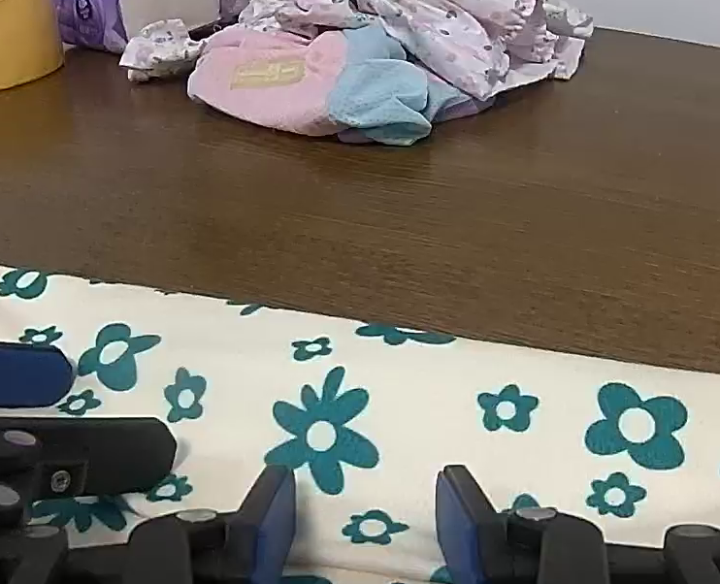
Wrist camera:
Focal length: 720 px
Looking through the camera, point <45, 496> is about 13.6 centimetres away.
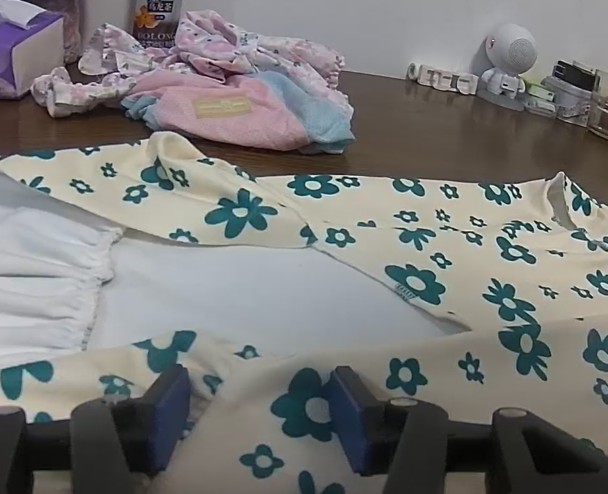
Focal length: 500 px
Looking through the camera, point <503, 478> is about 7.5 centimetres away.
